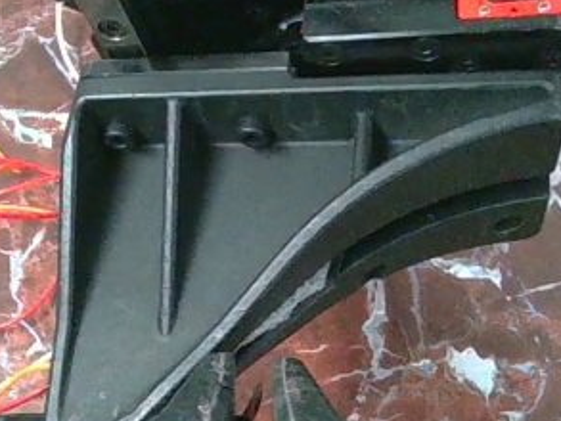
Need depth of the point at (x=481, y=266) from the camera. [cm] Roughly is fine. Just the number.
29
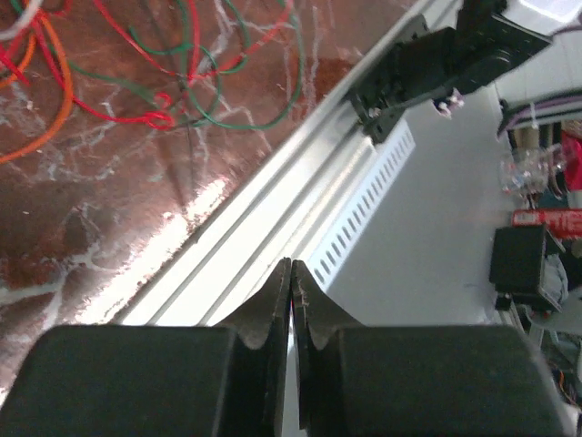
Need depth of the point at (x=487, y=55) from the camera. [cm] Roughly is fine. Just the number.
29
